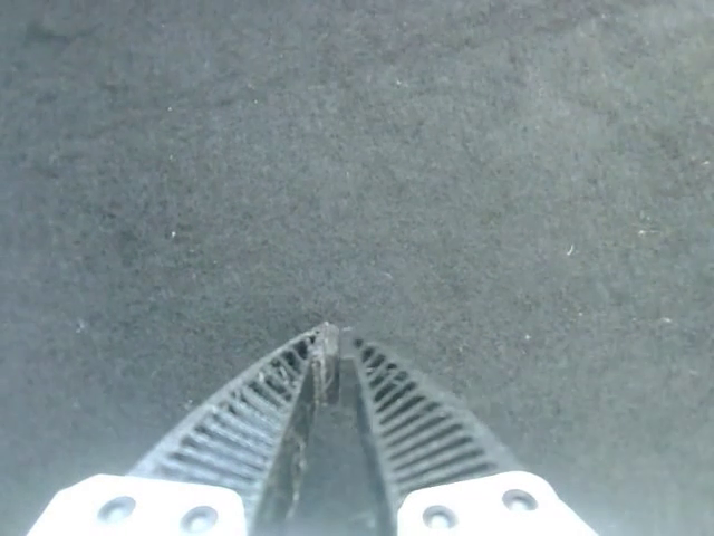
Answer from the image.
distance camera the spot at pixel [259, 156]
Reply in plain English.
Measured from the camera, the spot at pixel [259, 156] is 173 mm away.

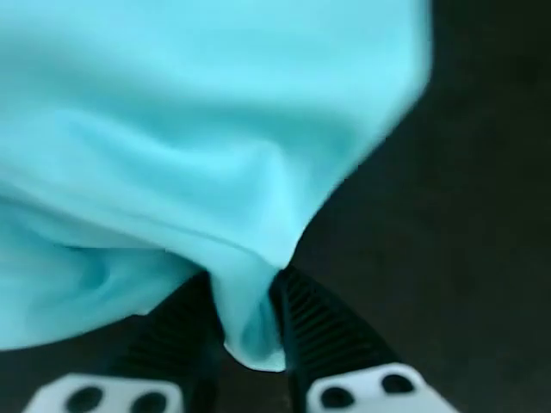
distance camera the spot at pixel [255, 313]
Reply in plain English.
Measured from the camera, the spot at pixel [255, 313] is 119 mm away.

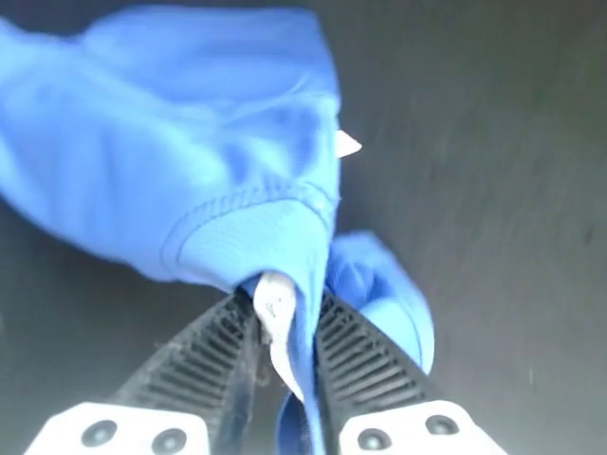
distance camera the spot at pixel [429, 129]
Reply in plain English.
Measured from the camera, the spot at pixel [429, 129] is 256 mm away.

